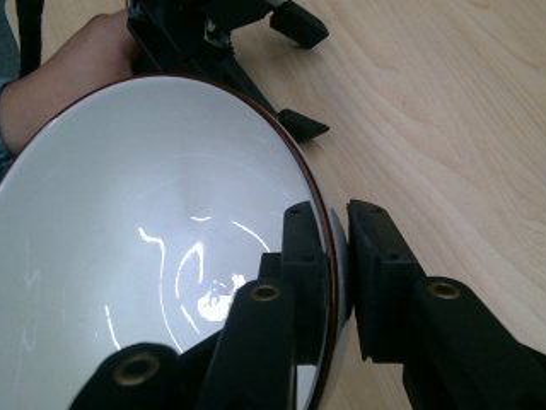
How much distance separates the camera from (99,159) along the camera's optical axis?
0.161 metres

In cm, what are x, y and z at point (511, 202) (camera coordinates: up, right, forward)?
(0.2, 16.8, 24.8)

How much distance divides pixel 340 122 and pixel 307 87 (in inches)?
1.51

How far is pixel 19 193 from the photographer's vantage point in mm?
153

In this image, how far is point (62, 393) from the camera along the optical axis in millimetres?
150

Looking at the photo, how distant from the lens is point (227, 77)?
0.691ft

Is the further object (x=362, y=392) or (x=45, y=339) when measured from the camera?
(x=362, y=392)

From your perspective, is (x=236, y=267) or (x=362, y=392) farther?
(x=362, y=392)

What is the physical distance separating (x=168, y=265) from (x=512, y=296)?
217mm

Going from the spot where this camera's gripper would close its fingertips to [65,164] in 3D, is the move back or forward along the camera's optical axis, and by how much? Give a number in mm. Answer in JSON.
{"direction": "forward", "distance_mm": 45}

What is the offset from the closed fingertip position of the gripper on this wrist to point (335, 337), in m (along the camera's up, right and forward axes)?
(-0.022, -0.005, -0.033)

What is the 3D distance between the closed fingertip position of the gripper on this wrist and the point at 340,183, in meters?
0.158

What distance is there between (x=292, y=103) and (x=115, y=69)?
0.122 m

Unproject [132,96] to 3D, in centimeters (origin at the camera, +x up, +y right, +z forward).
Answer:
(4.0, -5.1, 14.0)

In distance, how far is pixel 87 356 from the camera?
0.166 m

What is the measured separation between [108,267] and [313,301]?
13.1cm

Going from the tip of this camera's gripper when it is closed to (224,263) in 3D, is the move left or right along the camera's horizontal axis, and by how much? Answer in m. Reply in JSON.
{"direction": "left", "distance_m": 0.040}

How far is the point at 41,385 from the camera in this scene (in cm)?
14.8

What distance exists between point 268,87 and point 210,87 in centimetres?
17.4

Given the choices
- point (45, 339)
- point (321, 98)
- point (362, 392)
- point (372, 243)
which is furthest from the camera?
point (321, 98)

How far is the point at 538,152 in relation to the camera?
255 millimetres

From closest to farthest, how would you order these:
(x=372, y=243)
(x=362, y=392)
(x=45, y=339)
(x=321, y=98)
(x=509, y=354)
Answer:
(x=509, y=354) → (x=372, y=243) → (x=45, y=339) → (x=362, y=392) → (x=321, y=98)

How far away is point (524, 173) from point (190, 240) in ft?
0.772

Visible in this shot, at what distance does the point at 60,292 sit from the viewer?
17.0 centimetres

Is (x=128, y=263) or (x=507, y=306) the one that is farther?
(x=507, y=306)

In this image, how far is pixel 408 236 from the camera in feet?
0.818

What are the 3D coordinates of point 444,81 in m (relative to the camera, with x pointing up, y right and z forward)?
(0.096, 0.133, 0.277)
